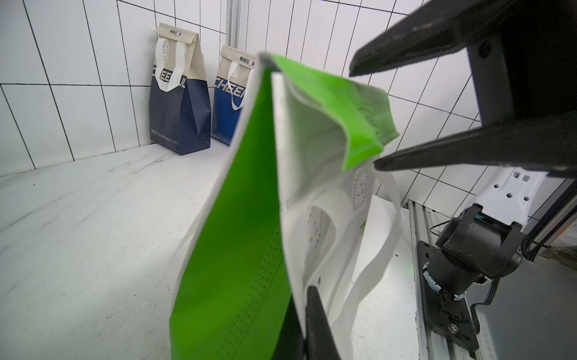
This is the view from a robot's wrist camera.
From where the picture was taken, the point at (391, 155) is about 0.103 metres away.
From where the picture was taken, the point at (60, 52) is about 0.384 metres away.
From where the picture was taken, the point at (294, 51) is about 0.625 metres away.
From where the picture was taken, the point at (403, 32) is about 0.077 metres away.
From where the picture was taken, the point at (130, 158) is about 0.460 metres away.
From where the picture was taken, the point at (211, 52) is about 0.665 metres away.
